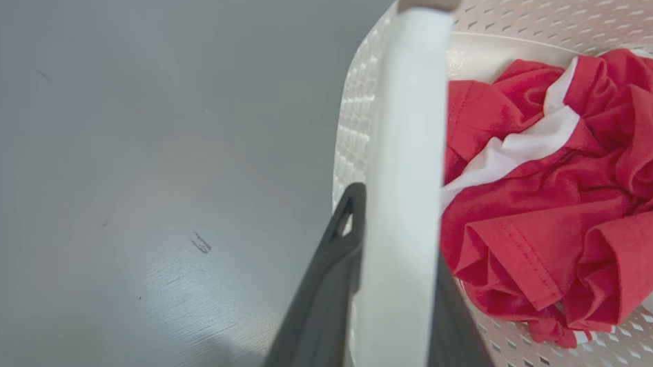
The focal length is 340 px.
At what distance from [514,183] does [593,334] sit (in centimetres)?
11.8

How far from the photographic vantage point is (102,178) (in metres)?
0.185

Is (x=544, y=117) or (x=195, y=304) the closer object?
(x=544, y=117)

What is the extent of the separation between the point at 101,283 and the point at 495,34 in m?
0.256

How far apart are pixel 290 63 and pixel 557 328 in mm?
228

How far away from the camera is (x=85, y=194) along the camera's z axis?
0.610 ft

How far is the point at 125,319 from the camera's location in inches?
8.00

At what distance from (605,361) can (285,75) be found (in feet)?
0.839

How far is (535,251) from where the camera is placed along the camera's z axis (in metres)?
0.159

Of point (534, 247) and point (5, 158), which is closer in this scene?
point (534, 247)

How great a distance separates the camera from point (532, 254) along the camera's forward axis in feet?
0.523

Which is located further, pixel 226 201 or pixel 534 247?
pixel 226 201

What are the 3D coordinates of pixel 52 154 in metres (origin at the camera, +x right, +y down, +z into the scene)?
(-0.146, -0.015, 0.193)

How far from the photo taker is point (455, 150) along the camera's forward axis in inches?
7.53

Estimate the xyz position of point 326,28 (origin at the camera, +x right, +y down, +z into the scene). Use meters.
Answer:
(0.000, -0.087, 0.188)

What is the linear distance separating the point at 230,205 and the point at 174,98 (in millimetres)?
64

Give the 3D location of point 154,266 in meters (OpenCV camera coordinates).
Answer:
(-0.095, 0.046, 0.199)

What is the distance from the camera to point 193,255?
20.2cm

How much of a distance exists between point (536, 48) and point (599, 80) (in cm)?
3.9

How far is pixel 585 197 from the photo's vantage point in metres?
0.162

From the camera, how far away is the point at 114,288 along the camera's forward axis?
0.648ft
